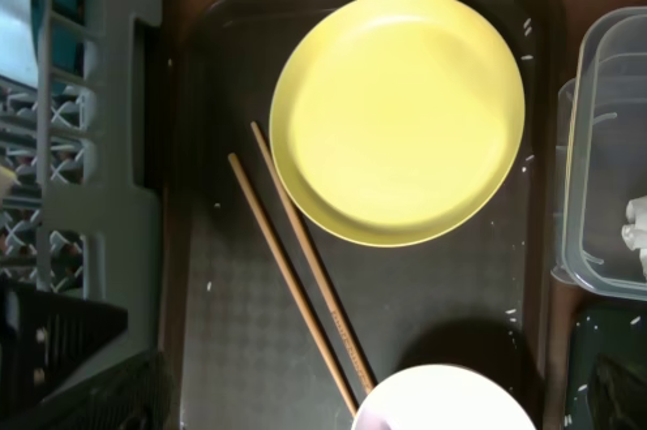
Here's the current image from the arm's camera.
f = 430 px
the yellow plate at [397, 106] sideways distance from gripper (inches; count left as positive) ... -0.6
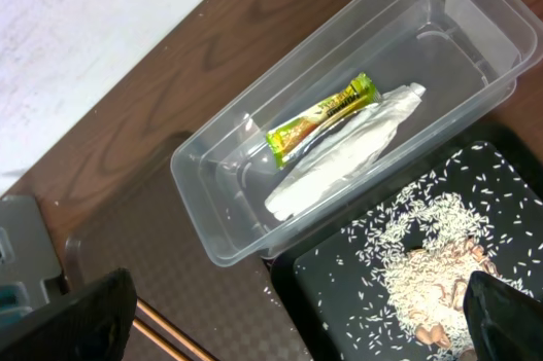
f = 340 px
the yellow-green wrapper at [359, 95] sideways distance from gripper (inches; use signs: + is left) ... -2.5
